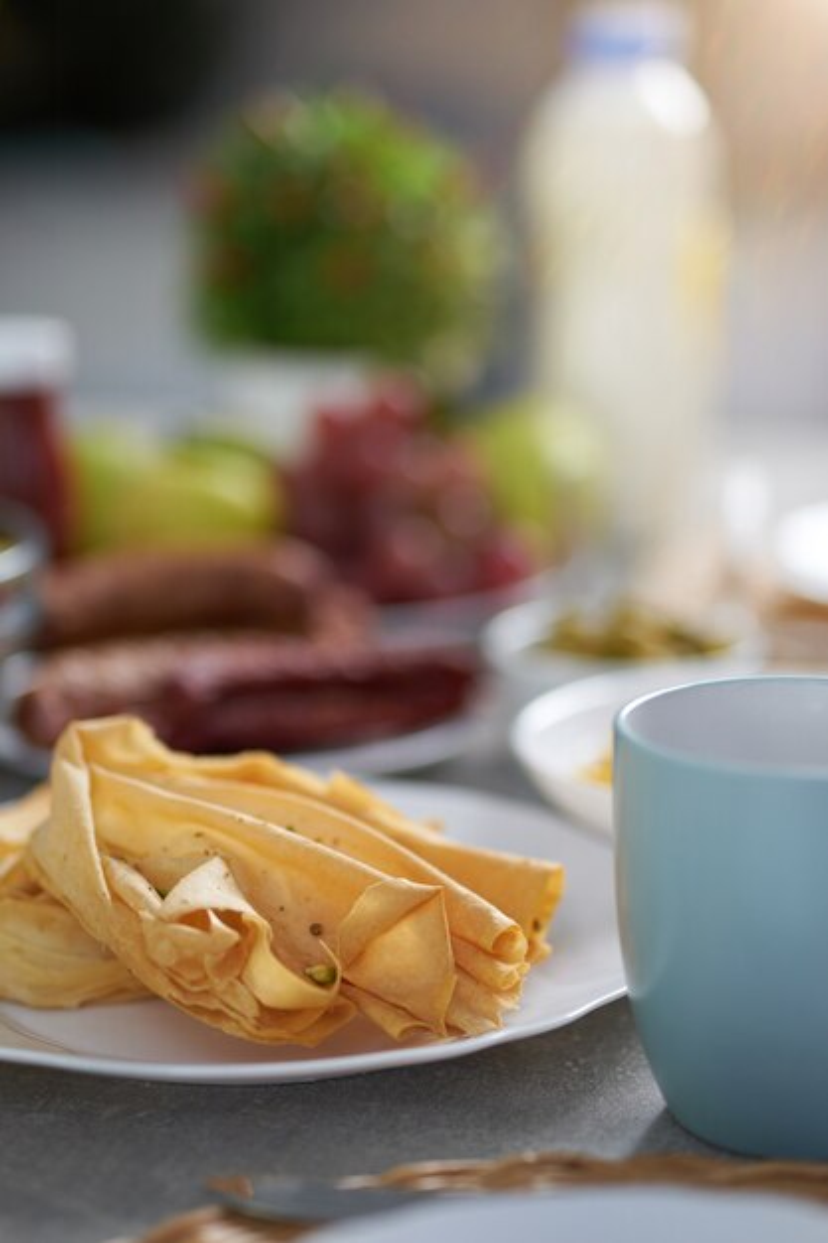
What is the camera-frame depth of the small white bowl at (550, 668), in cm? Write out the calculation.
Edges: (494, 671), (746, 623)
True size across the view ~ 7.6 cm
Size in pixels = sqrt((746 - 494)**2 + (671 - 623)**2) = 257 px
Focal length ~ 3050 px
Depth = focal length * true size / size in pixels = 3050 * 7.6 / 257 = 90.2 cm
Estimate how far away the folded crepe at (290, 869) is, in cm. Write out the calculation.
Edges: (40, 825), (541, 960)
True size across the view ~ 9.8 cm
Size in pixels = sqrt((541 - 40)**2 + (960 - 825)**2) = 519 px
Depth = focal length * true size / size in pixels = 3050 * 9.8 / 519 = 57.6 cm
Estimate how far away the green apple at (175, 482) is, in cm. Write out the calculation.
Edges: (71, 491), (279, 476)
True size across the view ~ 7.4 cm
Size in pixels = sqrt((279 - 71)**2 + (491 - 476)**2) = 209 px
Depth = focal length * true size / size in pixels = 3050 * 7.4 / 209 = 108.0 cm
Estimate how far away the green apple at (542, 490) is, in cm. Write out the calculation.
Edges: (503, 403), (585, 539)
True size across the view ~ 6.0 cm
Size in pixels = sqrt((585 - 503)**2 + (539 - 403)**2) = 159 px
Depth = focal length * true size / size in pixels = 3050 * 6.0 / 159 = 115.1 cm
